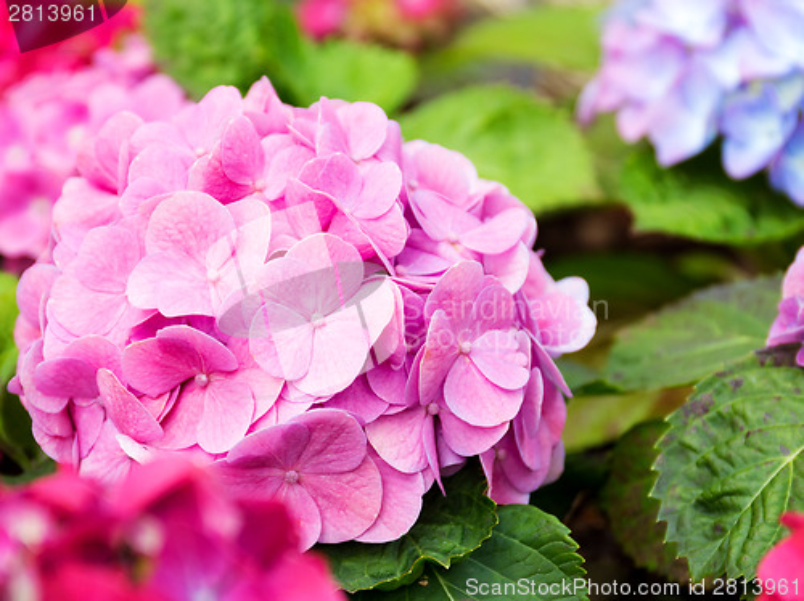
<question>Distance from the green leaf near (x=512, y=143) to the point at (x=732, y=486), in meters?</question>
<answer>0.205 m</answer>
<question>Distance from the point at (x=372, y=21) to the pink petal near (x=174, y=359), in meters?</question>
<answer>0.380 m</answer>
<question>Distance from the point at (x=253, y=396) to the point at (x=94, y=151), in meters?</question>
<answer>0.097 m</answer>
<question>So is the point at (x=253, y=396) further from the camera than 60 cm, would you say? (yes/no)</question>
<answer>no</answer>
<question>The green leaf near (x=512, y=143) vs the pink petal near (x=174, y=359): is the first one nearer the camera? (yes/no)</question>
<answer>no</answer>
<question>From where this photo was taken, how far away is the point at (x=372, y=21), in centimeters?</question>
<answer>Looks like 65.4 cm.</answer>
